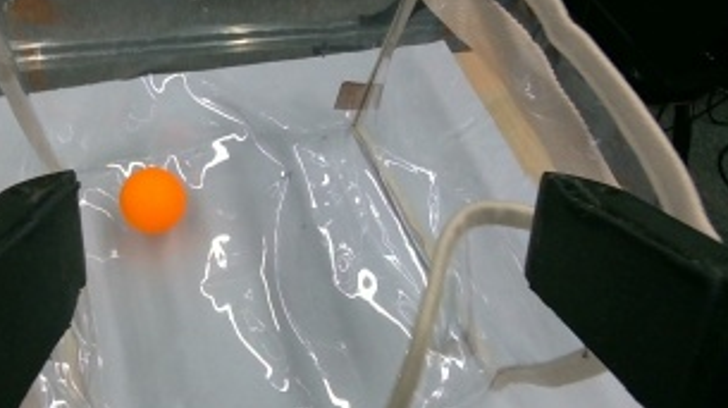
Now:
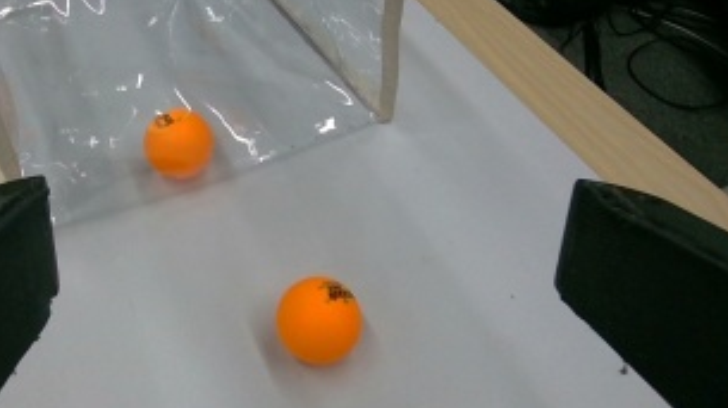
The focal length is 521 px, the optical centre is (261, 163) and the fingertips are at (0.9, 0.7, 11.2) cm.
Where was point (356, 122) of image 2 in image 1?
[464, 387]
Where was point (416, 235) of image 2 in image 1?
out of view
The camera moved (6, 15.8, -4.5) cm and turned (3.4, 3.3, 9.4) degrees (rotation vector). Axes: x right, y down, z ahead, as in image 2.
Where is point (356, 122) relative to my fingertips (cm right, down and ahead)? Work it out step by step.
In image 1: (464, 387)
Lens distortion: small
Without the rotation = (464, 387) rotated by (-3.4, -3.3, -9.4) degrees = (471, 385)
Shift in y = 385 - 122 = 263 px
Pixels from centre = 385 - 163 = 222 px
Depth = (focal length × move down - pixels from centre × move ahead) / shift = (521 × 15.8 - 222 × (-4.5)) / 263 = (8231.8 - (-999)) / 263 = 9230.8 / 263 = 35.1 cm
Right of the camera = (x - centre x) × depth / focal length = (356 - 261) × 35.1 / 521 = 6.4 cm
Down from the camera = (y - centre y) × depth / focal length = (122 - 163) × 35.1 / 521 = -2.8 cm
Offset = (right, down, depth) - fingertips = (6.4, -2.8, 35.1) - (0.9, 0.7, 11.2) = (5.5, -3.5, 23.9) cm
Would closing now pinch that exact spot? no
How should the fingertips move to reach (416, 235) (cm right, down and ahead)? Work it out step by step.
In image 1: out of view, so can't triangulate
Depth by eye ≈ 29.8 cm
Right of the camera = (x - centre x) × depth / focal length = (416 - 261) × 29.8 / 521 = 8.9 cm
Down from the camera = (y - centre y) × depth / focal length = (235 - 163) × 29.8 / 521 = 4.1 cm
Offset = (right, down, depth) - fingertips = (8.9, 4.1, 29.8) - (0.9, 0.7, 11.2) = (8.0, 3.4, 18.6) cm
Would closing now pinch that exact spot? no
